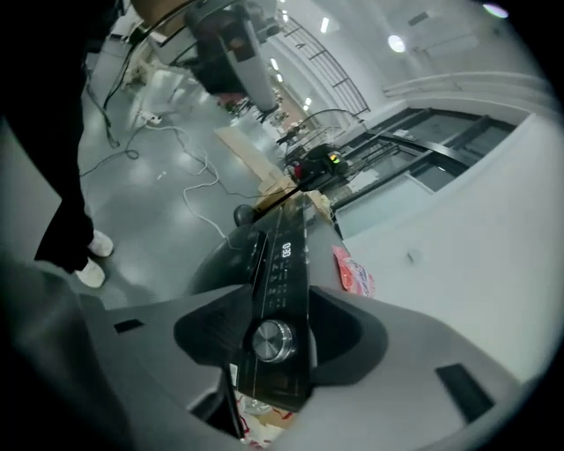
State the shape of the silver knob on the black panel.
The silver knob is round.
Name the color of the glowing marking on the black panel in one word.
White
For the surface at <272, 157> and the dial near <272, 340>, whose distance to the camera is larger?
surface at <272, 157>
Distance of the surface at <241, 132> from the lens? In feet, please. Roughly is fine. Just the number.
8
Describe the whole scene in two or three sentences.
A wide, fisheye view shows a gripper's grey jaws around a black appliance with a control panel and a silver knob. Beyond it is a grey floor with loose cables, and a person in dark trousers and white shoes stands on the left. Bright ceiling lights and dark-framed windows are visible in the background.
Which would the camera see as farther away: the surface at <220, 231> or the surface at <267, 199>?
surface at <267, 199>
